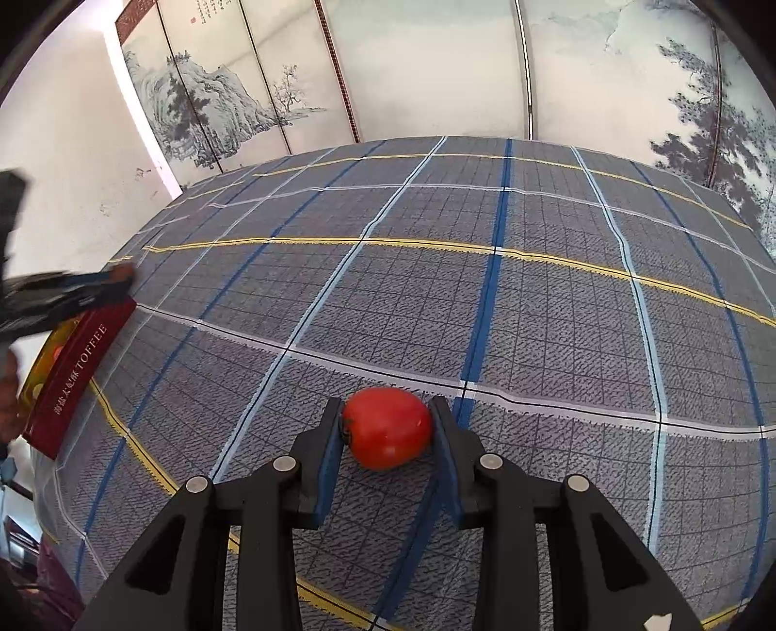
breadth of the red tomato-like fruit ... 1.3 inches.
